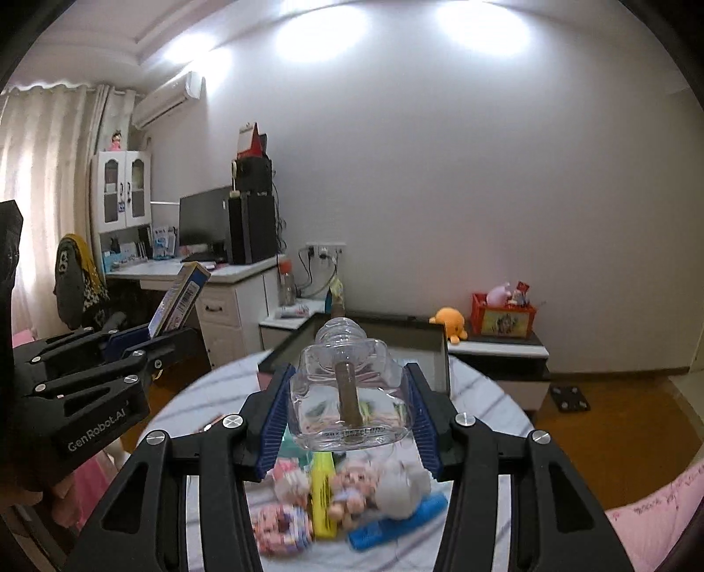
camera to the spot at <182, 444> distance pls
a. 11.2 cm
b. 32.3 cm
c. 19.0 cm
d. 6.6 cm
d.
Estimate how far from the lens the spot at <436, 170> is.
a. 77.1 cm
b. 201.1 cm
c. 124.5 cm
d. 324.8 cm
c.
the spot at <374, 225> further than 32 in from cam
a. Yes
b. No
a.
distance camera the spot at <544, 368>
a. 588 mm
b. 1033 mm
b.
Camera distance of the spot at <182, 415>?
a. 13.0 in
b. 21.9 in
a.
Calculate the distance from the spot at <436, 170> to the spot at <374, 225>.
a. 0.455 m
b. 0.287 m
a.
